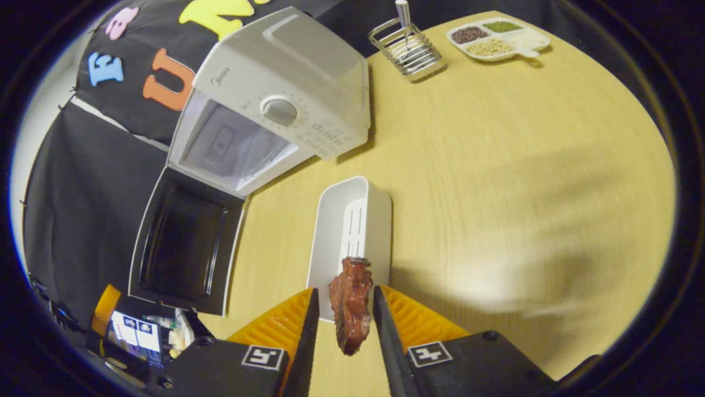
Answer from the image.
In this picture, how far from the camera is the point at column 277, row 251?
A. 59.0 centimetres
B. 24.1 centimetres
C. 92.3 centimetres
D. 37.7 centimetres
D
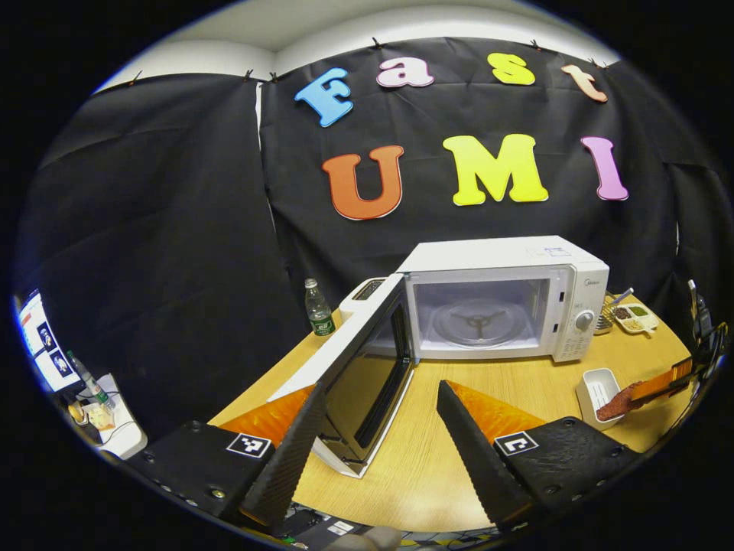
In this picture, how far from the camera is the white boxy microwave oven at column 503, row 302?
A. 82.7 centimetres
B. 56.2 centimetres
B
